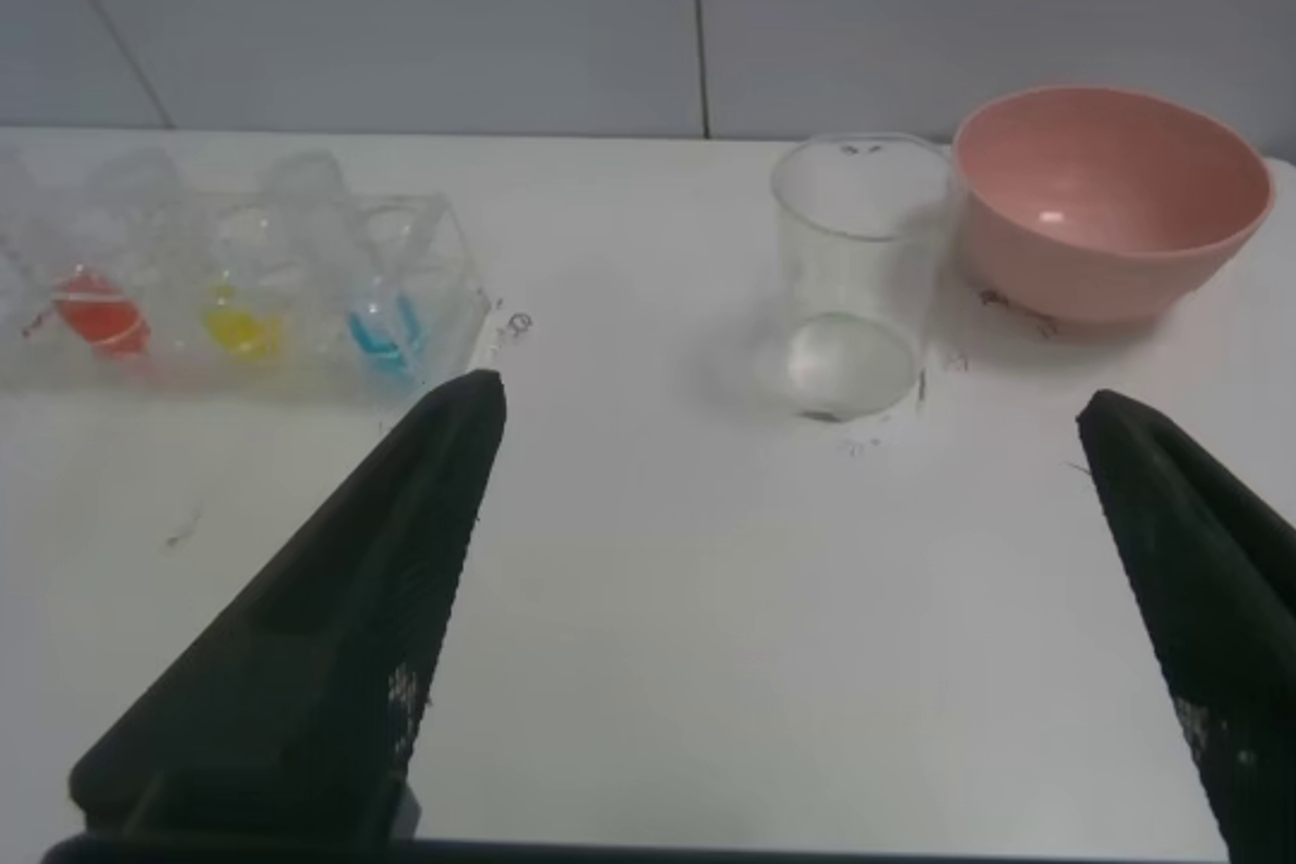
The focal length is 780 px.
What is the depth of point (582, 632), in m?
0.31
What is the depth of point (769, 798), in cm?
26.8
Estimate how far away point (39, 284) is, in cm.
35.3
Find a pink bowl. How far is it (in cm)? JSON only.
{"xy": [1124, 193], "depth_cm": 42.9}
